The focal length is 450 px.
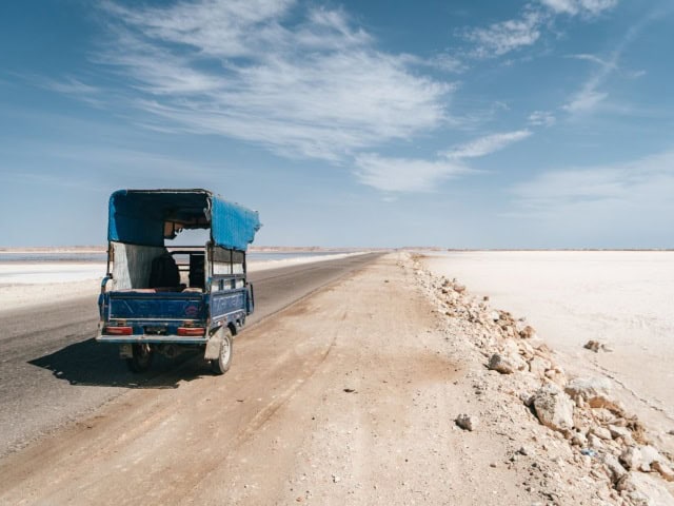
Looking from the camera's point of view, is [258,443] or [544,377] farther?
[544,377]

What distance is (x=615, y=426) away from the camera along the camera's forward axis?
779 centimetres

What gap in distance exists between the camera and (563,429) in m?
6.89

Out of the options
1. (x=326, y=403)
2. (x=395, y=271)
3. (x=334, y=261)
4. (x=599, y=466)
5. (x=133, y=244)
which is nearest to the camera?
(x=599, y=466)

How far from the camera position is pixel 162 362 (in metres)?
10.4

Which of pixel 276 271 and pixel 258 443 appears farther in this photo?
pixel 276 271

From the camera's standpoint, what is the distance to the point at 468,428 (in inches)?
260

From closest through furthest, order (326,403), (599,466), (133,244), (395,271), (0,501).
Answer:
(0,501) → (599,466) → (326,403) → (133,244) → (395,271)

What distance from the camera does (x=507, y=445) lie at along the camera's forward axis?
6069 millimetres

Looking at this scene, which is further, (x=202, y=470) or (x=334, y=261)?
(x=334, y=261)

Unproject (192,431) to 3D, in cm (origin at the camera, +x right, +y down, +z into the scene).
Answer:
(-209, 258, 646)

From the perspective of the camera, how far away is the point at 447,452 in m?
5.90

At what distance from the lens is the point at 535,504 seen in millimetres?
4701

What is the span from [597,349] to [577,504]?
1173 cm

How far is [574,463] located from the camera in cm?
573

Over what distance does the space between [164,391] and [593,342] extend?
13.7m

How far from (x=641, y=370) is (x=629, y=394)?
2.45 meters

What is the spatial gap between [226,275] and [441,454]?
237 inches

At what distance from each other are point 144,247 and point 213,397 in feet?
15.6

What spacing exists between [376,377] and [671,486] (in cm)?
491

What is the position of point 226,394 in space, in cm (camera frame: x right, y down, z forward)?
(-201, 259, 815)

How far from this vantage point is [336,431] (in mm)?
6487

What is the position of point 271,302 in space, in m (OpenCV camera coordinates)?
(-3.13, 2.34, 21.28)
